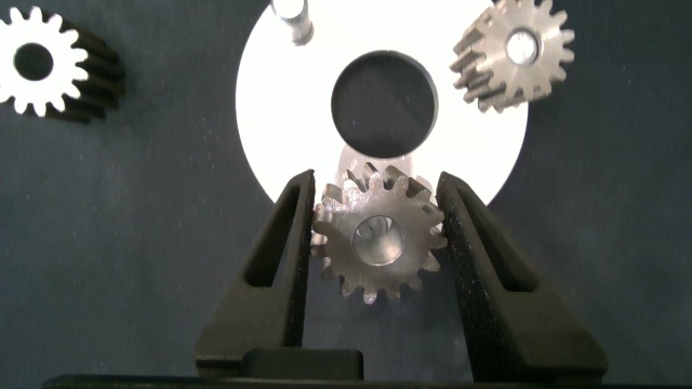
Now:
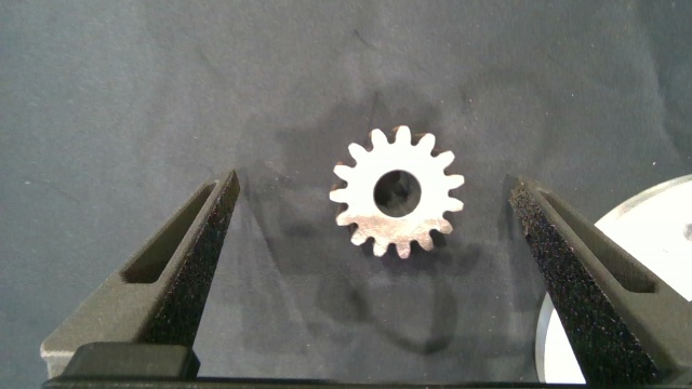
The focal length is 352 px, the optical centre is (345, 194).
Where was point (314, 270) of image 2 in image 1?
[49, 170]
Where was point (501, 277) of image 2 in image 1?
[199, 118]
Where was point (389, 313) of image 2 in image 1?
[126, 183]
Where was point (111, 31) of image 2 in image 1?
out of view
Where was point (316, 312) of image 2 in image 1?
[67, 205]
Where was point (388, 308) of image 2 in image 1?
[123, 179]
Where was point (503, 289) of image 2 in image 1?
[206, 127]
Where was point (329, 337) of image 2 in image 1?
[87, 222]
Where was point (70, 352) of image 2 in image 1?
on the gripper
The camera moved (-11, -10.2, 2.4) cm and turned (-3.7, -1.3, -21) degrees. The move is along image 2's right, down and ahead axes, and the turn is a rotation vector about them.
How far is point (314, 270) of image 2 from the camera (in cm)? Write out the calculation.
Same point in image 1: (49, 170)
Lens distortion: small
Without the rotation = (49, 170) rotated by (3.7, 1.3, 21) degrees = (90, 45)
Shift in y = 45 - 270 = -225 px
Pixels from centre = 45 - 194 = -149 px
Depth = (focal length * move down - pixels from centre * move ahead) / shift = (352 * (-10.2) - (-149) * 2.4) / (-225) = (-3590.4 - (-357.6)) / (-225) = -3232.8 / (-225) = 14.4 cm
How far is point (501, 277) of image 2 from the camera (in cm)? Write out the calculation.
Same point in image 1: (199, 118)
Lens distortion: small
Without the rotation = (199, 118) rotated by (3.7, 1.3, 21) degrees = (247, 48)
Shift in x = 247 - 501 = -254 px
Pixels from centre = 247 - 345 = -98 px
Depth = (focal length * move right - pixels from centre * move ahead) / shift = (352 * (-11) - (-98) * 2.4) / (-254) = (-3872 - (-235.2)) / (-254) = -3636.8 / (-254) = 14.3 cm
